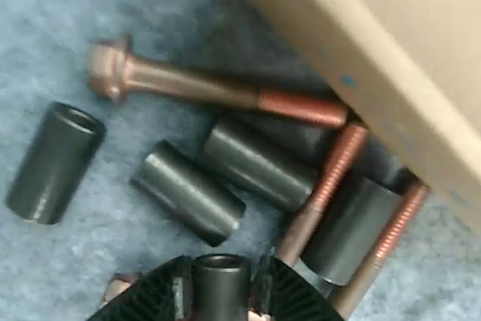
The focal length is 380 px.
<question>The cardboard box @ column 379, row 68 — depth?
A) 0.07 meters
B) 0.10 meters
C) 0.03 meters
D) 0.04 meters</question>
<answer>A</answer>
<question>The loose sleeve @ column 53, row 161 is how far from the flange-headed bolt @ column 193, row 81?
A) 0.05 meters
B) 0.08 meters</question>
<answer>A</answer>
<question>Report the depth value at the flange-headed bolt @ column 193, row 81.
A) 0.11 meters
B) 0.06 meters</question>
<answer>A</answer>
